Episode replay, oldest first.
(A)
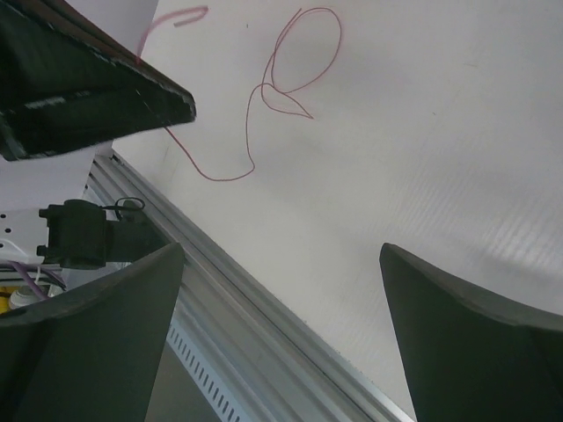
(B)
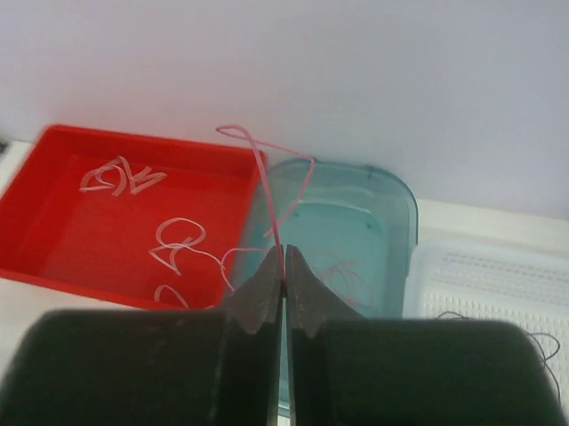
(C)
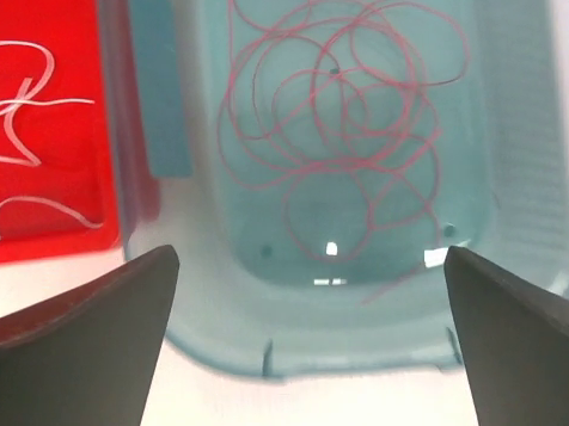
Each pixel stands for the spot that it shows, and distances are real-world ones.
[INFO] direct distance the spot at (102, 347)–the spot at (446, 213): 0.26m
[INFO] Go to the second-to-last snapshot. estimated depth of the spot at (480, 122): 0.45m
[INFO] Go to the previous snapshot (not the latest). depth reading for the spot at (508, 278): 0.53m
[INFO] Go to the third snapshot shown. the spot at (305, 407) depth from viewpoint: 0.33m
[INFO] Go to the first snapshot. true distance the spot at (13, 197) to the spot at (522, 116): 0.83m
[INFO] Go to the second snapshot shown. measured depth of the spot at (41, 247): 0.62m
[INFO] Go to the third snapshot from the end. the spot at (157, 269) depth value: 0.12m
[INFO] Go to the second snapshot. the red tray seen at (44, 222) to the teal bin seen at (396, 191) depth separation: 0.09m
